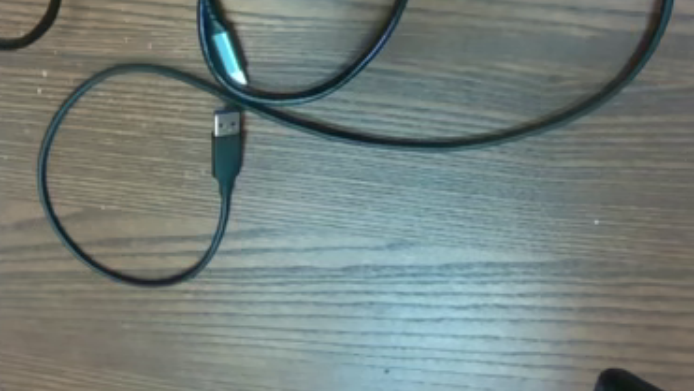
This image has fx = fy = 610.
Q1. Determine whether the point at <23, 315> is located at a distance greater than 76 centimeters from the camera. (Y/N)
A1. N

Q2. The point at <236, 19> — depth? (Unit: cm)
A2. Roughly 27.9 centimeters from the viewpoint.

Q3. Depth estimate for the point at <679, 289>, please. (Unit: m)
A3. That's 0.305 meters.

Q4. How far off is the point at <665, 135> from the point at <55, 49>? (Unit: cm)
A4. Somewhere around 29.3 centimeters.

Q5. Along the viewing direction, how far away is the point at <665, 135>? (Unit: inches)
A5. 10.8 inches from the camera.

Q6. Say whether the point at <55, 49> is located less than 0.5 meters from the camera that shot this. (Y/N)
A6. Y

